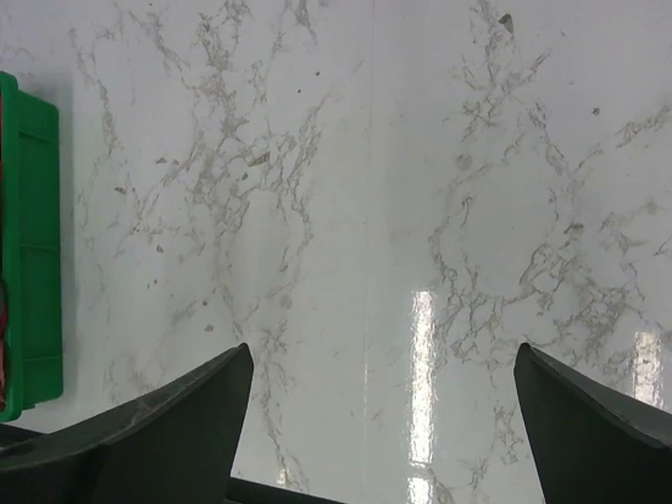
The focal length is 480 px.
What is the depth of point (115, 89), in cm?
51.9
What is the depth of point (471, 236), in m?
0.361
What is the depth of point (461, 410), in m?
0.363
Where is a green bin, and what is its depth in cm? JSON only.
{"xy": [29, 118], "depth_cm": 51.9}
